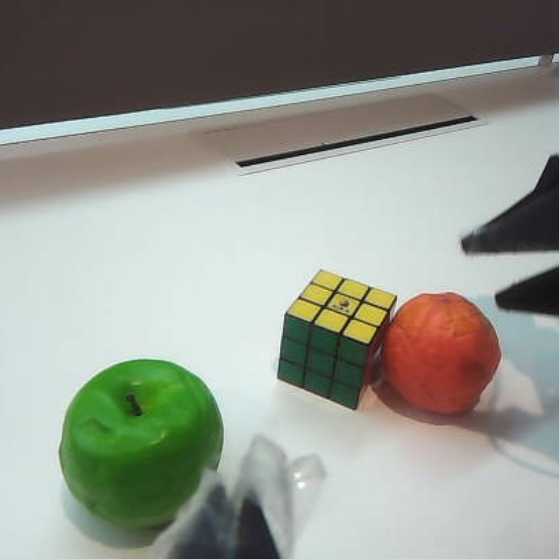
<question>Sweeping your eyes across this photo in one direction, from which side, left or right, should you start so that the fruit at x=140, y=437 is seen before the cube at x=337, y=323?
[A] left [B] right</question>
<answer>[A]</answer>
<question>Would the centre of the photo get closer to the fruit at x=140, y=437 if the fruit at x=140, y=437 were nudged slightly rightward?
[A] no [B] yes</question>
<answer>[B]</answer>
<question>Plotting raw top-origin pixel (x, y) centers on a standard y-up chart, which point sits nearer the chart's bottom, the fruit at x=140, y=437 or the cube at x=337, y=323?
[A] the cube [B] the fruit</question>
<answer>[A]</answer>
